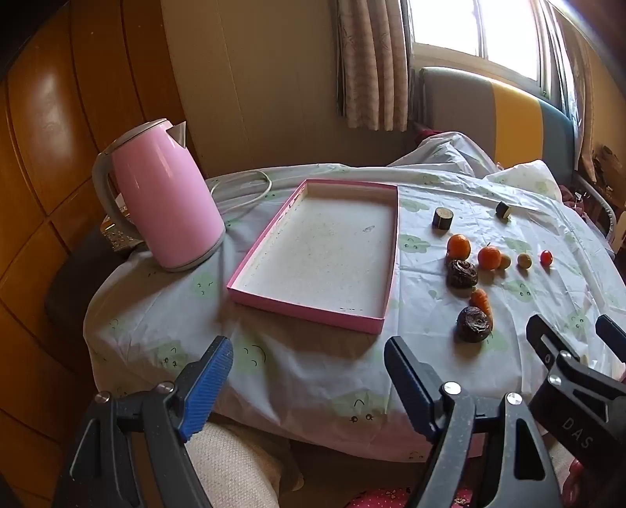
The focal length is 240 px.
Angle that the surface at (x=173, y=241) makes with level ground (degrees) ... 84
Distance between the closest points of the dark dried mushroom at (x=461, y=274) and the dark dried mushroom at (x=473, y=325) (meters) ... 0.05
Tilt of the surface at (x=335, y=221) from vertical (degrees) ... 89
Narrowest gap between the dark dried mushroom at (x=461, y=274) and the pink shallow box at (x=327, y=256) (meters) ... 0.08
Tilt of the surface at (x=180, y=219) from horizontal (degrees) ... 84
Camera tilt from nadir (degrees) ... 49
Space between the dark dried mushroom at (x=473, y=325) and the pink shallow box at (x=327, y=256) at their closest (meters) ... 0.09
